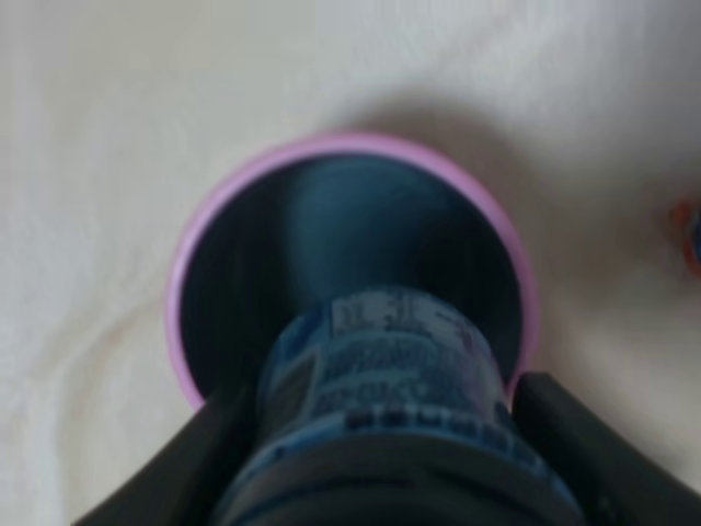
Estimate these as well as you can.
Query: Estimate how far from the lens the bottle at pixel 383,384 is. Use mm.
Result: 94
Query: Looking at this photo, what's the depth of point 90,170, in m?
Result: 0.203
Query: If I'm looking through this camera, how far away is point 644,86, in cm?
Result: 19.4
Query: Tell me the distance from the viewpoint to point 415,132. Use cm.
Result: 19.8
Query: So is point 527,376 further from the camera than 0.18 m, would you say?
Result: no
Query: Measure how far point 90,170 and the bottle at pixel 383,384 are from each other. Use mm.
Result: 146
